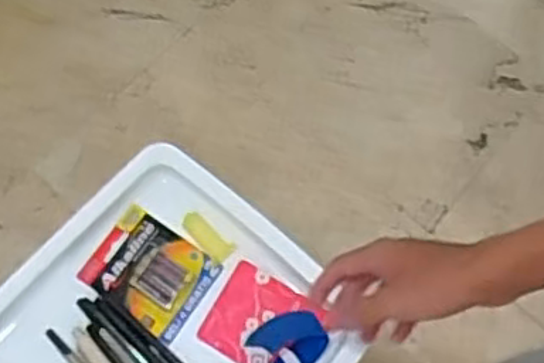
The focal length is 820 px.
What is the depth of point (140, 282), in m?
0.749
